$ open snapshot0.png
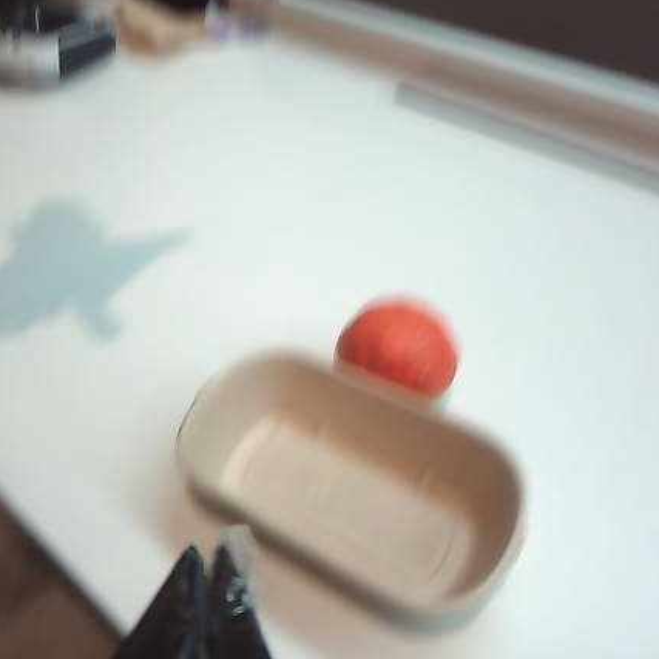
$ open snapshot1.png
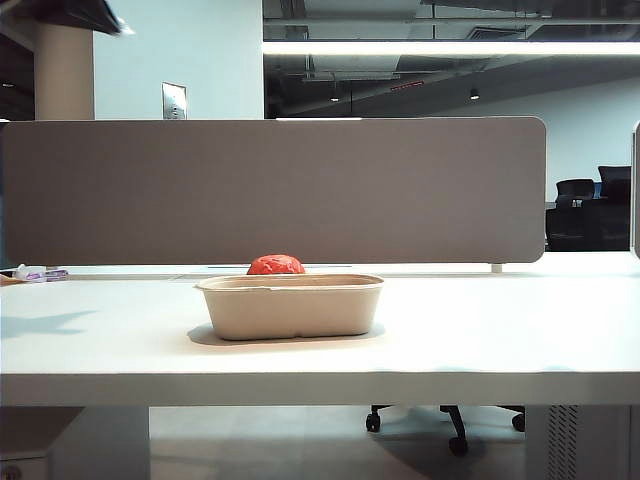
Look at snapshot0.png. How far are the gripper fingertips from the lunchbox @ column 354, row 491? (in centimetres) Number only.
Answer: 33.7
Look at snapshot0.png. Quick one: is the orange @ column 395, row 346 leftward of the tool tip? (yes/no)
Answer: No.
